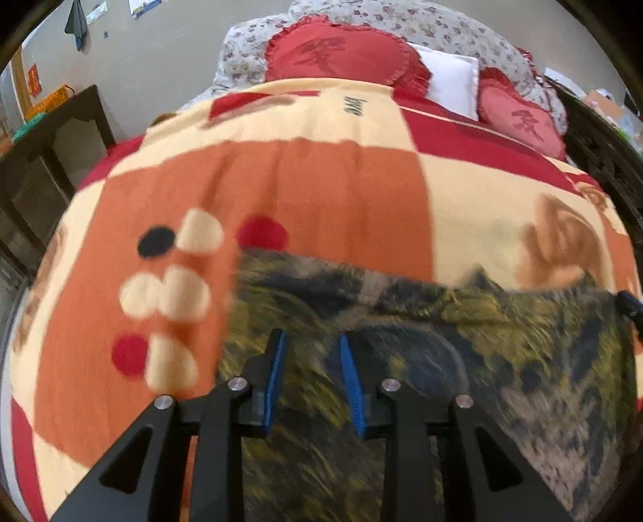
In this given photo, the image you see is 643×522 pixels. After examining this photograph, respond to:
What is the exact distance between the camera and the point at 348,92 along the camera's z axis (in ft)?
0.79

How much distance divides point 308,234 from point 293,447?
11.7 cm

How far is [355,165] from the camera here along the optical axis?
6.34 inches

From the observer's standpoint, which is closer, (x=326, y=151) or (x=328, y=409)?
(x=328, y=409)

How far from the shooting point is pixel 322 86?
0.27 m

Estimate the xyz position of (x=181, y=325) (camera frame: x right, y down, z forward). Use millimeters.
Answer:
(-71, 28, 120)

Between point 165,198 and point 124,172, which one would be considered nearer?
point 165,198

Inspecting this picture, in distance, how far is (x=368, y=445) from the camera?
95 millimetres

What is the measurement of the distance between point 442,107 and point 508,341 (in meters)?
0.34

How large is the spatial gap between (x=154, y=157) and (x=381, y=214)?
0.739ft

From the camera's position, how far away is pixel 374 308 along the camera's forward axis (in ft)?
0.42

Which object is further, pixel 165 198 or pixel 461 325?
pixel 165 198

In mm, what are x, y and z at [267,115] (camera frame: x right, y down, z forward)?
(-41, -151, 196)

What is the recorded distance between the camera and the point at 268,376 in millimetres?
83

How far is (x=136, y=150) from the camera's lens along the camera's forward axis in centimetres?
22.0

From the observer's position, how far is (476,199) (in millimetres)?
145

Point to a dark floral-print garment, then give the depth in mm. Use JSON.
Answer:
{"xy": [502, 361], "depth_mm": 107}

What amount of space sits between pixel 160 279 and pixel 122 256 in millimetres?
52
